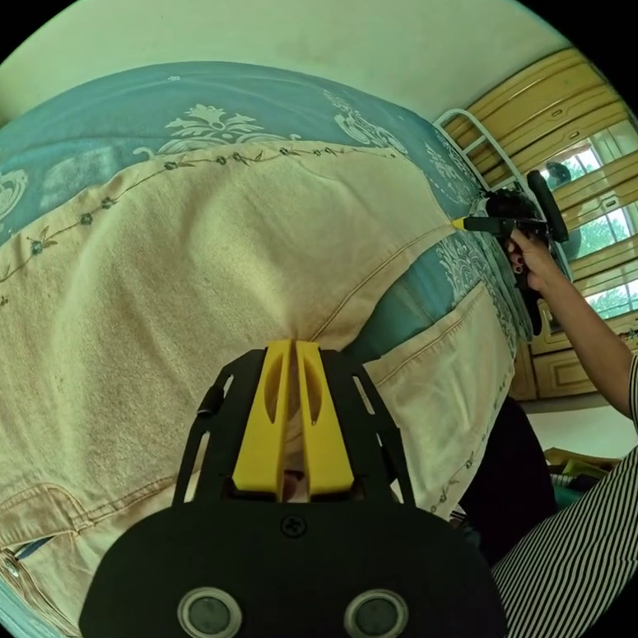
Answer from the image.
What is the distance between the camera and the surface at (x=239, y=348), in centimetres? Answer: 17.3 centimetres
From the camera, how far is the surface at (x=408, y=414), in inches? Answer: 9.4 inches
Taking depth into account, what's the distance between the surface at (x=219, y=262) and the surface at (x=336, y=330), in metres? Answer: 0.125 metres
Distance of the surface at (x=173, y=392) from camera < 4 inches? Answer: no
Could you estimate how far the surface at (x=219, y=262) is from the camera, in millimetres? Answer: 189 millimetres
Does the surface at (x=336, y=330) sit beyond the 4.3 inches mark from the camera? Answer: yes
